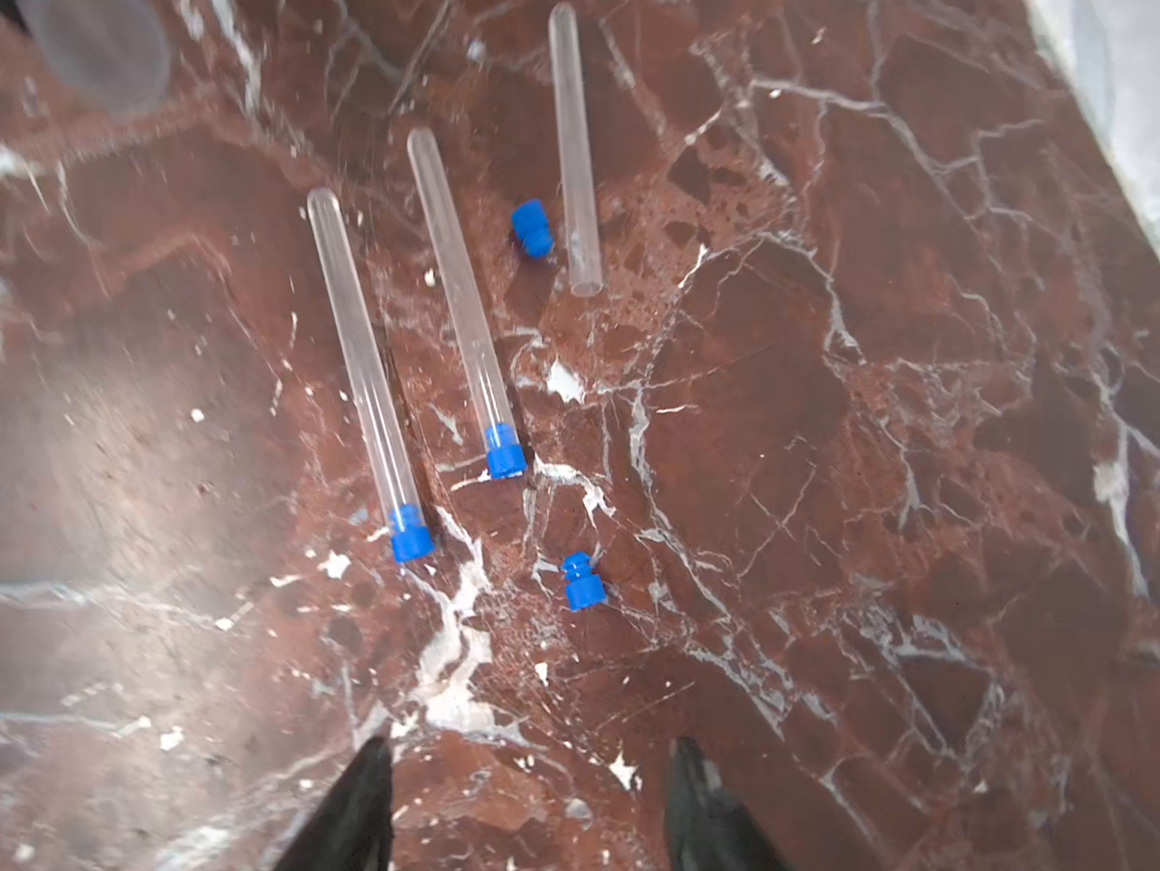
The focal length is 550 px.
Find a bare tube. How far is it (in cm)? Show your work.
Position in the image: (562, 22)
Edges: (559, 4), (587, 295)
Size in pixels = √((587 − 559)² + (295 − 4)²) = 292 px
True size ≈ 15.6 cm
Depth = focal length × true size ÷ size in pixels = 550 × 15.6 ÷ 292 = 29.4 cm
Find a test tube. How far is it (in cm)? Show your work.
Position in the image: (367, 380)
Edges: (317, 188), (416, 558)
Size in pixels = √((416 − 317)² + (558 − 188)²) = 383 px
True size ≈ 16.0 cm
Depth = focal length × true size ÷ size in pixels = 550 × 16.0 ÷ 383 = 23.0 cm
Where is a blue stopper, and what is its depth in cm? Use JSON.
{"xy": [530, 222], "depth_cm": 25.5}
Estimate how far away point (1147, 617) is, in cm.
27.5
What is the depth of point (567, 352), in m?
0.260
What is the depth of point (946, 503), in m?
0.272
